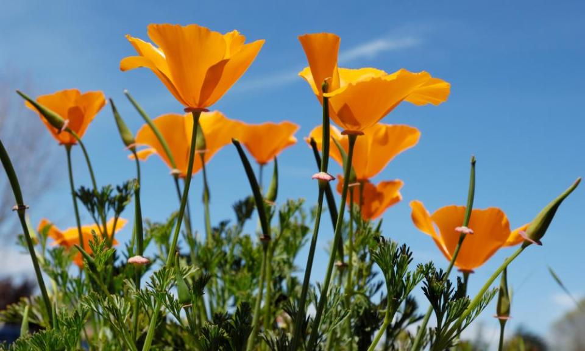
The seed pod @ <547, 216> width in cm?
Answer: roughly 0.6 centimetres
What does the curved stem @ <334, 246> measure across in cm?
Answer: roughly 0.2 centimetres
what depth is the green stem @ <72, 195> at
(Unit: cm)
Answer: roughly 47.9 centimetres
how long is the orange poppy flower @ <364, 85>
(Unit: cm)
Answer: roughly 5.5 centimetres
Please tell me how long the seed pod @ <547, 216> is. (Unit: cm)
Answer: roughly 3.5 centimetres
Please estimate the real-world length of the petal @ <372, 97>, taking its longest visible dimension. (Unit: cm)
Answer: roughly 4.0 centimetres
Compute the depth of the petal @ <372, 97> in camera coordinates. (Unit: cm)
Answer: roughly 35.8 centimetres
For this image, determine the depth of the curved stem @ <334, 246>. (Unit: cm)
Answer: roughly 33.7 centimetres
